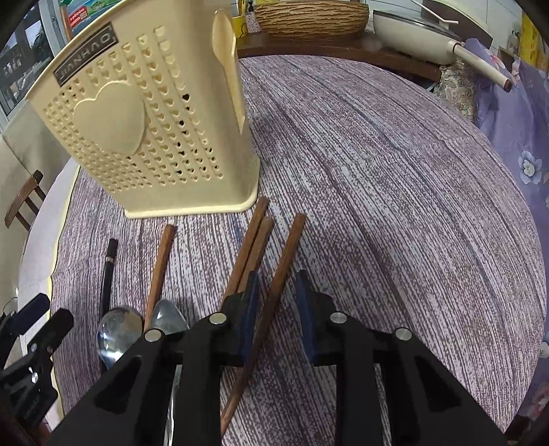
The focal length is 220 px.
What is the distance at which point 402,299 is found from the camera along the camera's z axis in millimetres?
113

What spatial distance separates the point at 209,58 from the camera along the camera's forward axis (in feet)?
0.228

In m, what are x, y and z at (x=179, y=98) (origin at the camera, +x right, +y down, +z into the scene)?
(-0.044, -0.058, 0.082)

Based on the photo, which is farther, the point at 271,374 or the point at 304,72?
the point at 304,72

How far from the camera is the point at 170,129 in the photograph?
3.86 inches

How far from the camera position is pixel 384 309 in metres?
0.111

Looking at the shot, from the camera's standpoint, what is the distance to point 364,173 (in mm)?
169

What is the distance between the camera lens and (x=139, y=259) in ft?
0.492

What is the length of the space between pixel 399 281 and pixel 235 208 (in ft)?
0.416

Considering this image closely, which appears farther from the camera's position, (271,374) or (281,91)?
(281,91)

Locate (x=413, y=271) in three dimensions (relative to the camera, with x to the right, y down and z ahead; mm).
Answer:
(93, 32, 121)

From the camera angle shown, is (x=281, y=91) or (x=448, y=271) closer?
(x=448, y=271)

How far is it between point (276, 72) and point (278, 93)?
0.335 ft

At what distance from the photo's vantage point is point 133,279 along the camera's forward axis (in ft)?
0.464

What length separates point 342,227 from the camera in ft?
0.473

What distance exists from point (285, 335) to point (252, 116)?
0.738 ft

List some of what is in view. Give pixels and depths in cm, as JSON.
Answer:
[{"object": "cream holder", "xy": [153, 134], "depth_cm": 9.9}]

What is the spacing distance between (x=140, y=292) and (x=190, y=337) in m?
0.104
